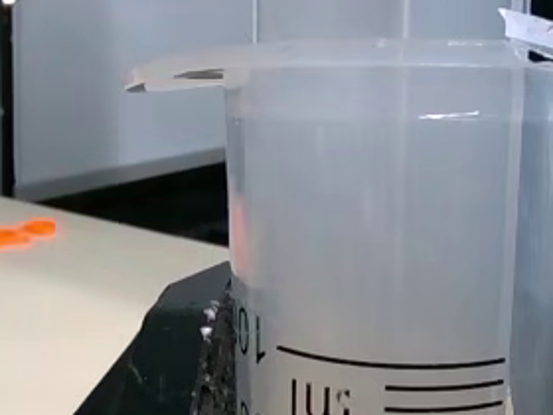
How far back from the lens is the spot at column 474, row 60?
Answer: Around 7.2 cm
From the camera's point of view, is the spot at column 407, row 70 more than 11 cm away?
Answer: No
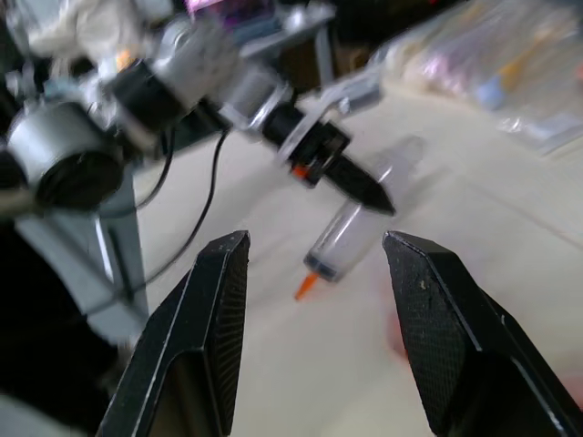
How far back from the lens is the spot at column 483, row 57?
Answer: Around 53.1 cm
From the camera's point of view, is the spot at column 379, row 215 more than 40 cm away?
Answer: No
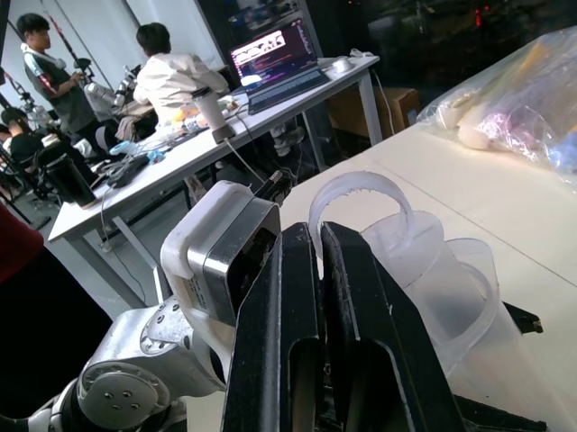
How far back from the lens is the spot at column 122, row 207?
Answer: Around 119.4 cm
From the camera's point of view, is the spot at column 447, row 387 more than 10 cm away?
Answer: No
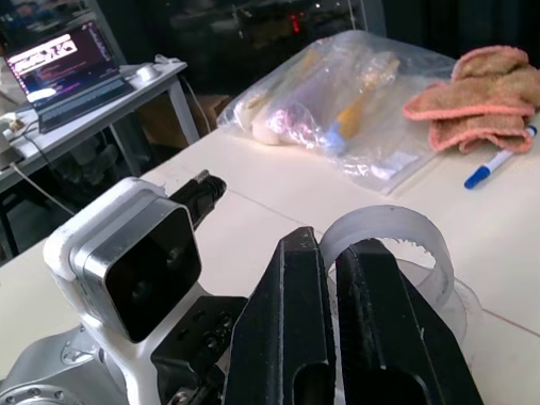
How far back from the lens is the spot at column 484, row 101?
Answer: Around 51.6 cm
From the camera's point of view, is the spot at column 367, row 247 more than 6 cm away?
Answer: Yes
